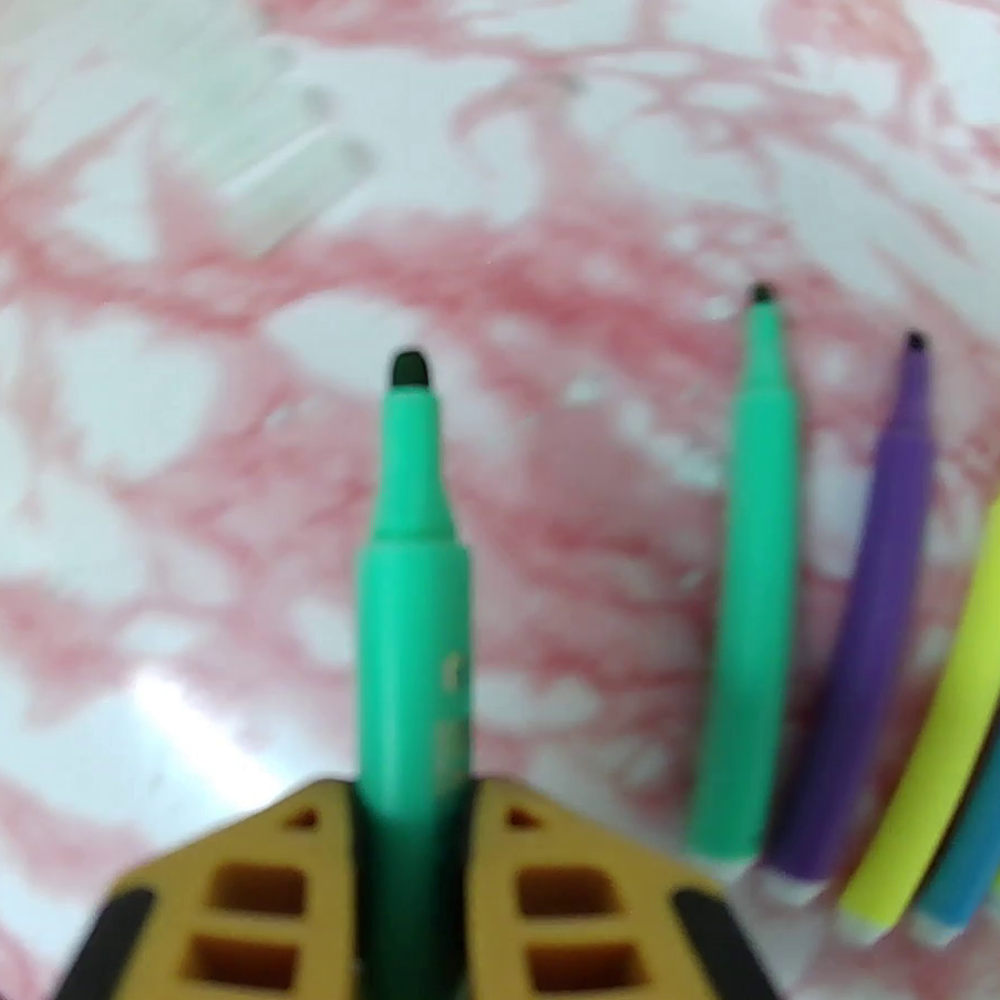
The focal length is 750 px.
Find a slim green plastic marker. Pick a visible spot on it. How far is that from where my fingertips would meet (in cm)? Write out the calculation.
Where the fingertips would meet: at (435, 825), depth ≈ 9.0 cm
Slim green plastic marker: at (412, 786), depth ≈ 8.2 cm
Forward = object depth − fingertip depth = 8.2 − 9.0 = -0.8 cm
Right of the fingertips ≈ -0.3 cm
Down from the fingertips ≈ -1.0 cm
Distance = √(forward² + right² + down²) = √((-0.8)² + (-0.3)² + (-1.0)²) = 1.3 cm
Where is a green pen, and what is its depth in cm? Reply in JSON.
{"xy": [746, 684], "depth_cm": 12.3}
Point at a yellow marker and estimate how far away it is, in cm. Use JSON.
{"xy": [904, 845], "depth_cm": 10.5}
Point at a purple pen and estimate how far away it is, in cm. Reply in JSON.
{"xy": [865, 665], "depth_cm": 11.9}
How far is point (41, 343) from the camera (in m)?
0.195
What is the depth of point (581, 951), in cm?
5.7
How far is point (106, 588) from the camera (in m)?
0.171
